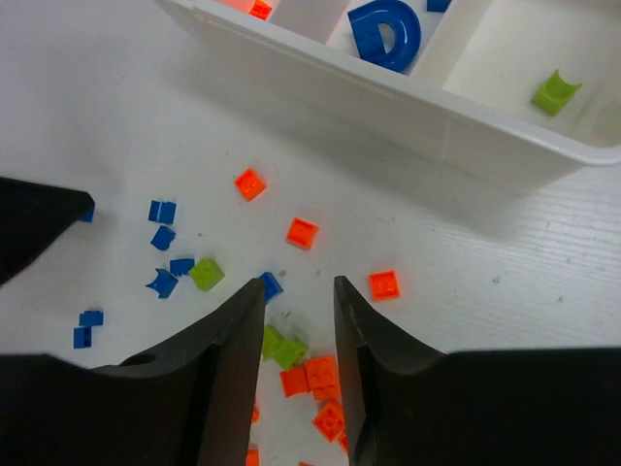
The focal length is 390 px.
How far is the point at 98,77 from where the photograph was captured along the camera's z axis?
33.1cm

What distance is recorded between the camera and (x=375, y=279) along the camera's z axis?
0.748ft

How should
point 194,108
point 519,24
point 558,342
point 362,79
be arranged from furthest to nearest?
point 194,108, point 519,24, point 558,342, point 362,79

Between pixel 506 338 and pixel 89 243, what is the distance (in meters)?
0.307

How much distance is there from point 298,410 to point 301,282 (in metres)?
0.079

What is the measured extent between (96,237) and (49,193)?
0.073 meters

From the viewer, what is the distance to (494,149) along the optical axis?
16.0 centimetres

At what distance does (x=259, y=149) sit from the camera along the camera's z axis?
273mm

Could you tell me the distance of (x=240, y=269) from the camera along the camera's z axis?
0.263m

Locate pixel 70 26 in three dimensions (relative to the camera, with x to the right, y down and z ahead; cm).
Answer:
(-22.5, -19.4, 35.2)

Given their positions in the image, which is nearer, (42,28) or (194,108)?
(194,108)

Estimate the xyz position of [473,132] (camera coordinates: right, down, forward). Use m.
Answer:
(0.064, -0.041, 0.152)

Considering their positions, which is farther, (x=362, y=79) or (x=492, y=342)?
(x=492, y=342)

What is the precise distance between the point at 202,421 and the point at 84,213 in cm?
24.4

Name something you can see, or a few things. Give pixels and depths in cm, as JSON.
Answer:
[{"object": "tray", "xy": [418, 117], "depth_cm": 17.0}]

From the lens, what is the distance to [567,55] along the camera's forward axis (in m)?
0.216

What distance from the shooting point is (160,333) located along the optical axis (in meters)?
0.275

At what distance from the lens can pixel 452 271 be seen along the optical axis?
223 mm
